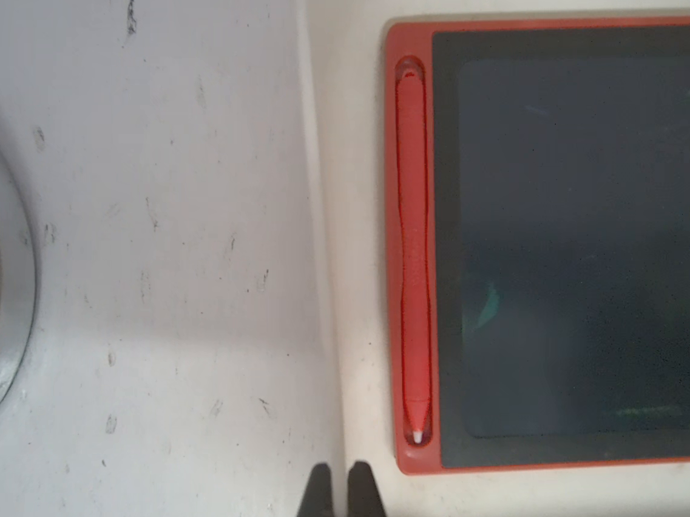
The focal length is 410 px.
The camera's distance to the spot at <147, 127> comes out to 6 inches.
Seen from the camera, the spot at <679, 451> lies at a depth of 6 inches.
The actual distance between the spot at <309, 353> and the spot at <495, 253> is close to 3 inches.
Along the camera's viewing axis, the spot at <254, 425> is 6 inches out.
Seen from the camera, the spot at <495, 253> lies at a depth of 6 inches.
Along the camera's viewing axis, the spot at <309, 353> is 6 inches out.
